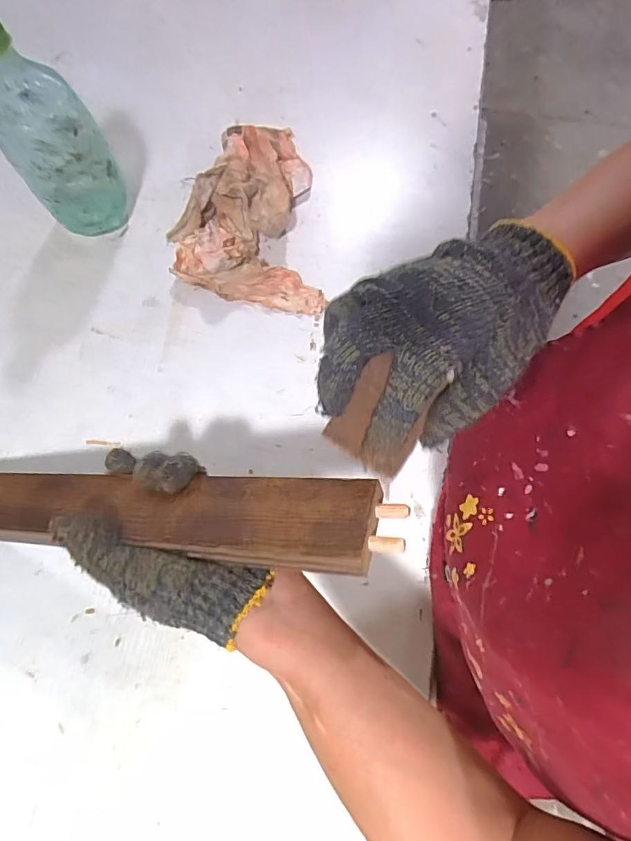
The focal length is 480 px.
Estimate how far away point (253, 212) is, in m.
0.497
